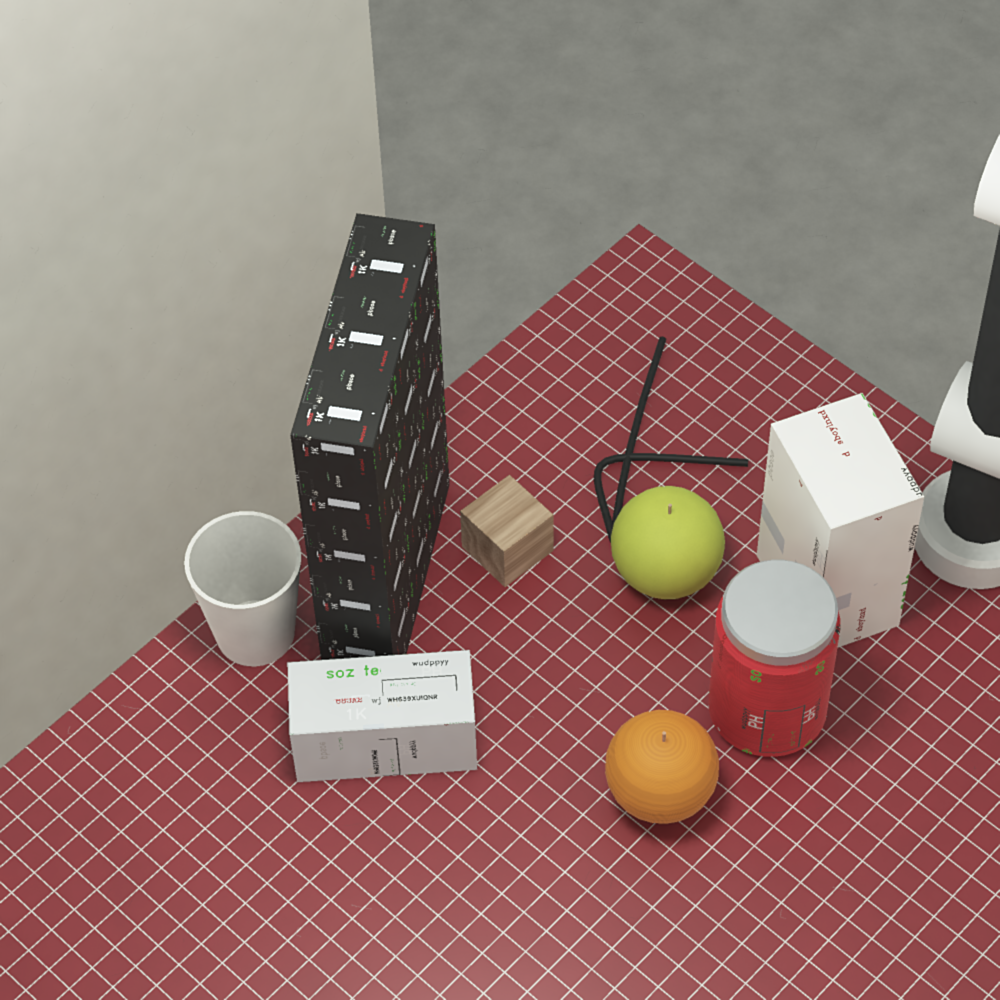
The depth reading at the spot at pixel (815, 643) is 1.8 meters.
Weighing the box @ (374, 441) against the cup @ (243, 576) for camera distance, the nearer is the box.
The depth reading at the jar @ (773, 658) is 1.8 meters.
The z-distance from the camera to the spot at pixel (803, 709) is 1.9 meters.
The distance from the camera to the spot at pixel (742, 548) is 2.0 meters.
